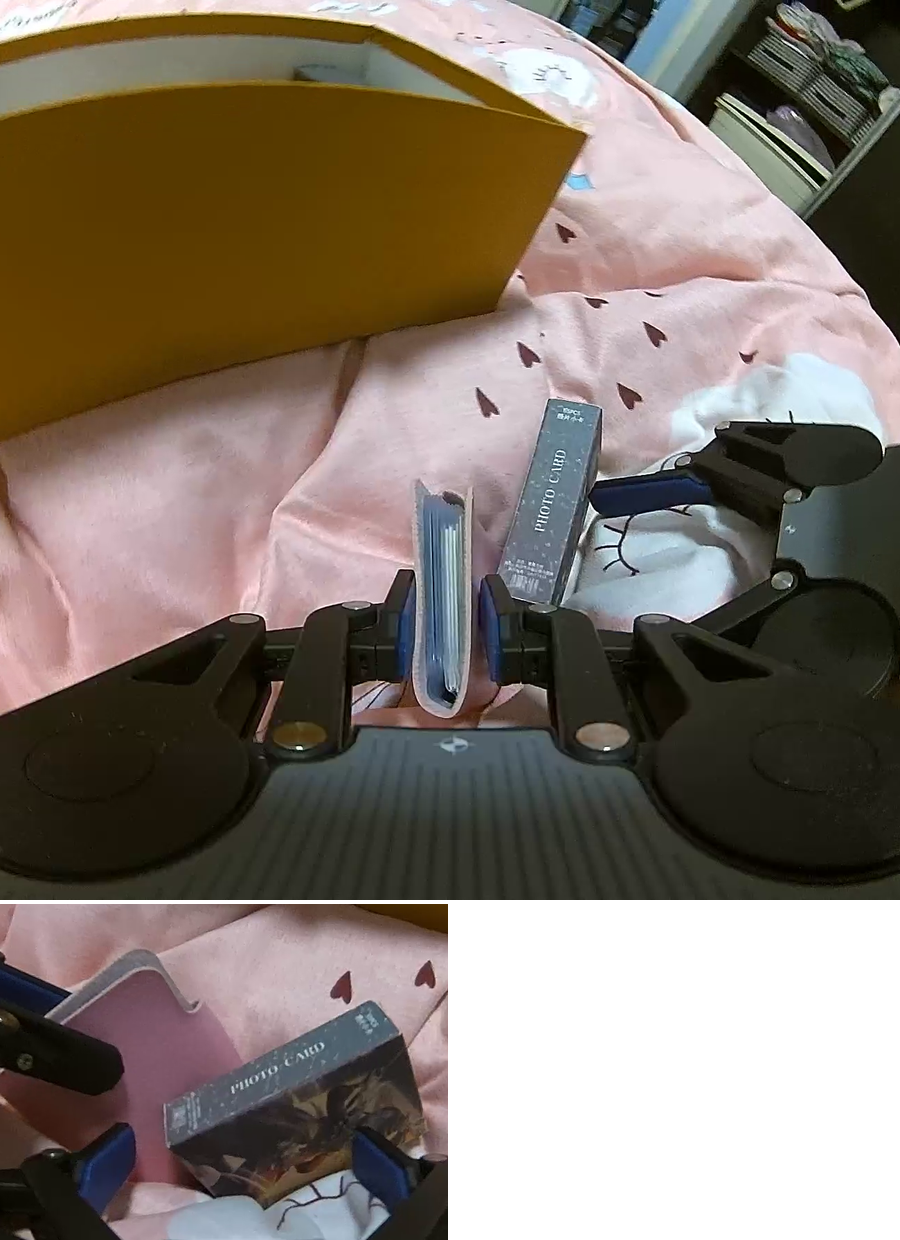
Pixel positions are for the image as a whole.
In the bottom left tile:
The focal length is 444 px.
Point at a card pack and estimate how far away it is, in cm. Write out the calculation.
Position in the image: (294, 1109)
Edges: (193, 1175), (410, 1064)
Size in pixels = √((410 − 193)² + (1175 − 1064)²) = 244 px
Real size ≈ 8.1 cm
Depth = focal length × real size ÷ size in pixels = 444 × 8.1 ÷ 244 = 14.7 cm
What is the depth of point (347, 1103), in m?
0.14
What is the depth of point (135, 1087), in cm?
15.6
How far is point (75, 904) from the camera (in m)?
0.23
